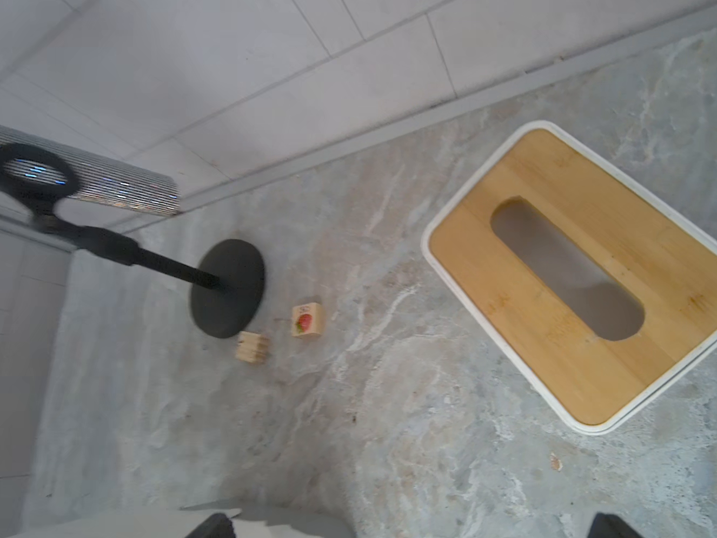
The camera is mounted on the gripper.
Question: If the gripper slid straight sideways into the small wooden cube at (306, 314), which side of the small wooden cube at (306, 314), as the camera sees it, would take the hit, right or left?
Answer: Right

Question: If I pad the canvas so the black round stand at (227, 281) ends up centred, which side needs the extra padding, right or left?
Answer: Left

